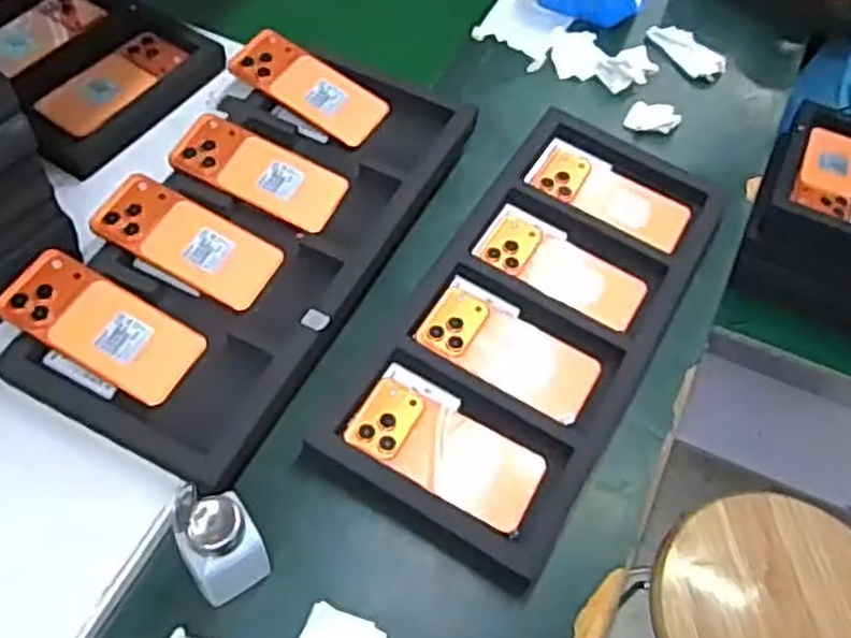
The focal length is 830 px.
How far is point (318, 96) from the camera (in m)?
0.91
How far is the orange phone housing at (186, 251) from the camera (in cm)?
78.1
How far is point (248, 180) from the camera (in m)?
0.84
